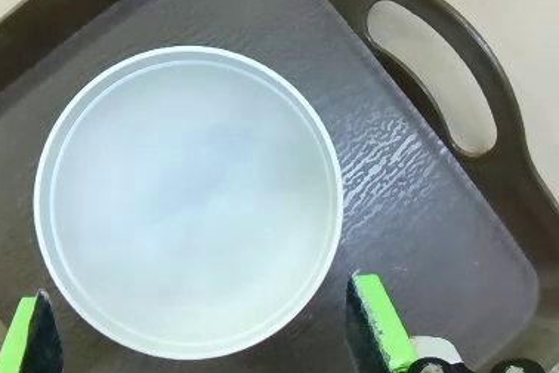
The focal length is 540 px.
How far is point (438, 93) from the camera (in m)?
0.247
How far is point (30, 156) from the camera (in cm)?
25.4
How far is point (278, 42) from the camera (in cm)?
25.4
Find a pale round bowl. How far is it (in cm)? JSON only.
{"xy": [187, 200], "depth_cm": 23.4}
